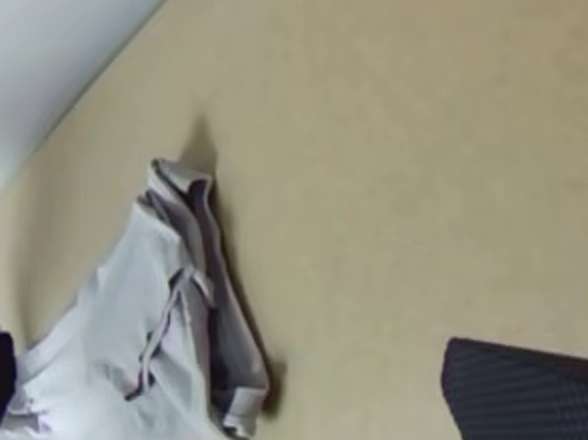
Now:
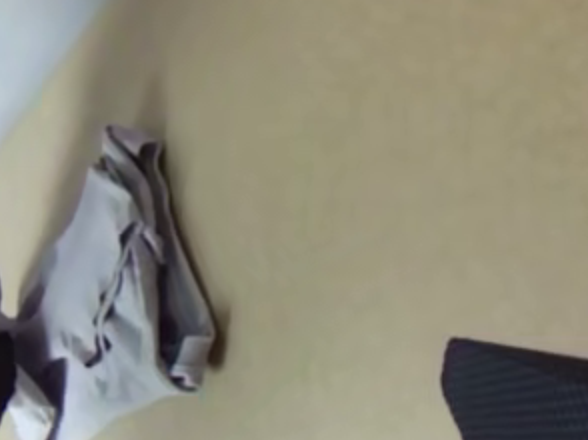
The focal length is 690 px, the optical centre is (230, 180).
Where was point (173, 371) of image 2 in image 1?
[224, 420]
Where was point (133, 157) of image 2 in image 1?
[181, 193]
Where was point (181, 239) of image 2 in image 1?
[232, 282]
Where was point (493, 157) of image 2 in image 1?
[573, 241]
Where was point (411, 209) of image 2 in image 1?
[483, 284]
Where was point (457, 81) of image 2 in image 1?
[538, 156]
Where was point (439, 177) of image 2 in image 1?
[515, 255]
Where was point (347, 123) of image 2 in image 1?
[416, 186]
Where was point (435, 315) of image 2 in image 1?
hidden
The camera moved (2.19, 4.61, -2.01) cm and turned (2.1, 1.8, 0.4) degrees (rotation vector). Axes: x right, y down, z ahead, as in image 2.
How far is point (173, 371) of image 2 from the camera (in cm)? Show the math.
Match in image 1: (224, 420)
Lens distortion: too large to triangulate
Depth ≈ 45.6 cm
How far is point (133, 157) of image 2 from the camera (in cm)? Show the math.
Match in image 1: (181, 193)
Lens distortion: small
Without the rotation = (181, 193) rotated by (-2.1, -1.8, -0.4) degrees = (159, 219)
Shift in y = 219 − 157 = 62 px
Pixels from centre = 219 − 180 = 39 px
Depth = (focal length × move down − pixels from centre × move ahead) ÷ shift = (690 × 4.61 − 39 × (-2.01)) ÷ 62 = (3180.9 − (-78.39)) ÷ 62 = 3259.29 ÷ 62 = 52.6 cm
